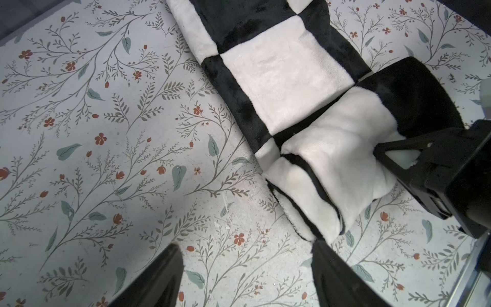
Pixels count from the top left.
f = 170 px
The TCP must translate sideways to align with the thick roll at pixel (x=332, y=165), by 9 cm right.
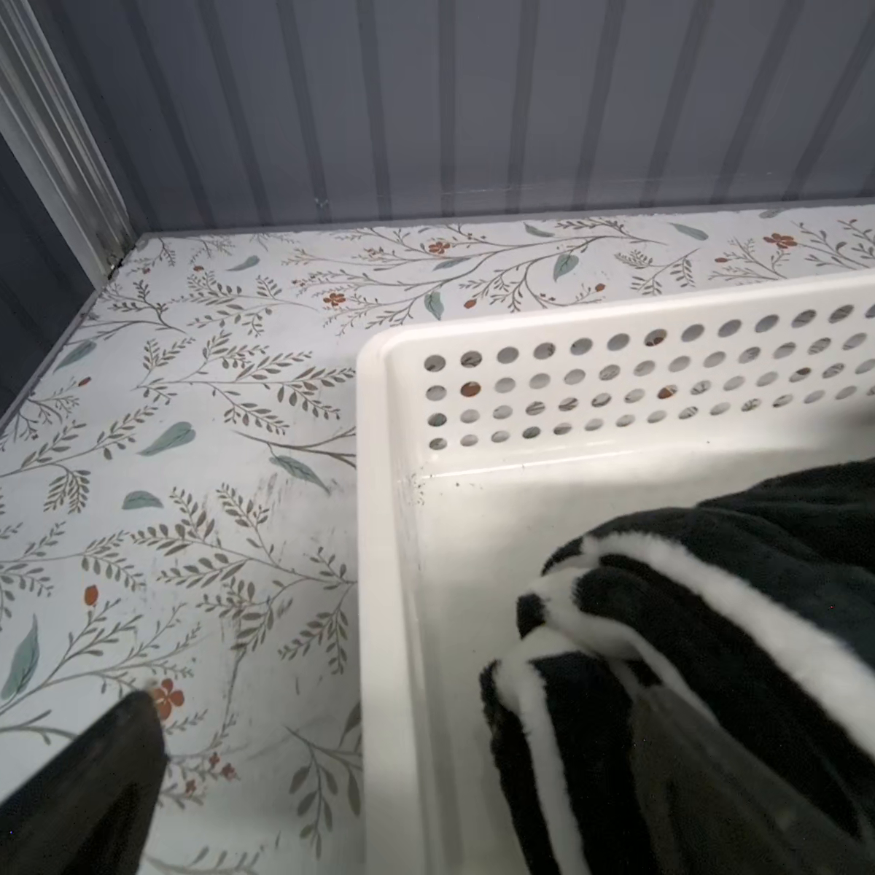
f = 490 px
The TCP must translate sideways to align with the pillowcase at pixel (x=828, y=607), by 9 cm right.
